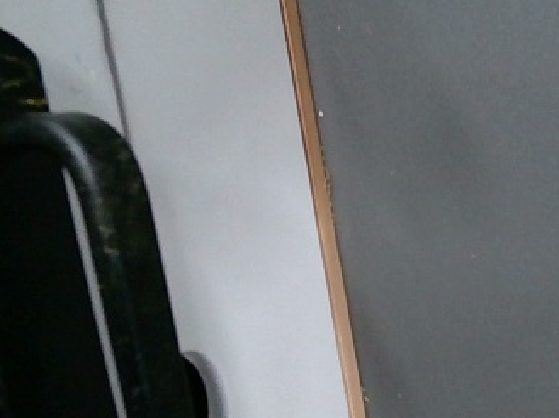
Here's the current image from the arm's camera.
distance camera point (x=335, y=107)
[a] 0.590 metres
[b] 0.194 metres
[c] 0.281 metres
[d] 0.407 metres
c
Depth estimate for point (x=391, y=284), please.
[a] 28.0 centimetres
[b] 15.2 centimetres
a
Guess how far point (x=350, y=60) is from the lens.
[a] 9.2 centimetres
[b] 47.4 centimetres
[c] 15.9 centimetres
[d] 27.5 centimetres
d
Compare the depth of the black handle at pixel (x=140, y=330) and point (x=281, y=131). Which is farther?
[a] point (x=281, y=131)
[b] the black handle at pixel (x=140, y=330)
a
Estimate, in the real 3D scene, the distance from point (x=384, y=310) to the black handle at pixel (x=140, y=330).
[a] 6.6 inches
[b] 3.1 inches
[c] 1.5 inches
a
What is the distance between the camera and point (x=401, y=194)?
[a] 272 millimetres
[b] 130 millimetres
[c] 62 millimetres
a
